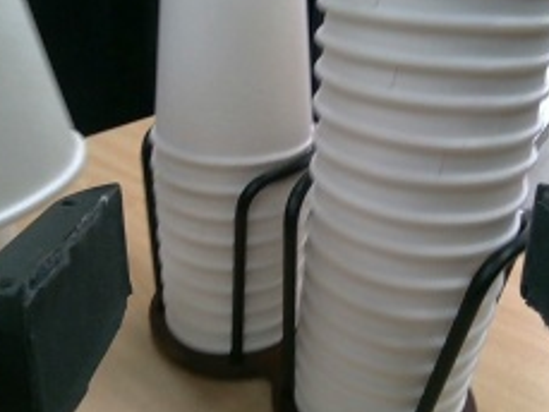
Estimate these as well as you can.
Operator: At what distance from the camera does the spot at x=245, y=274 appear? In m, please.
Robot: 0.266
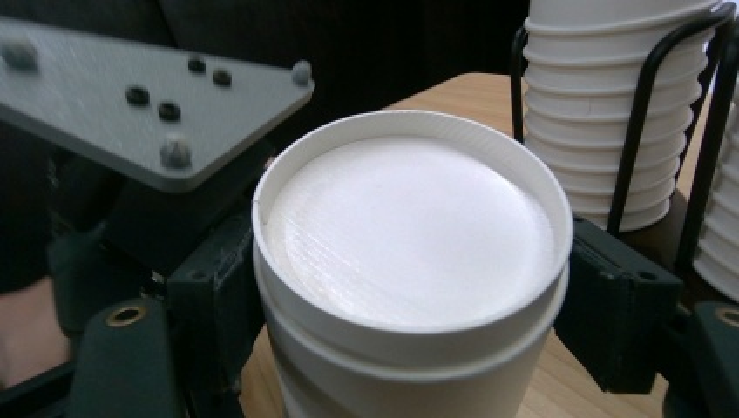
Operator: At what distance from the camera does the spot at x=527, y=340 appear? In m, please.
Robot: 0.063
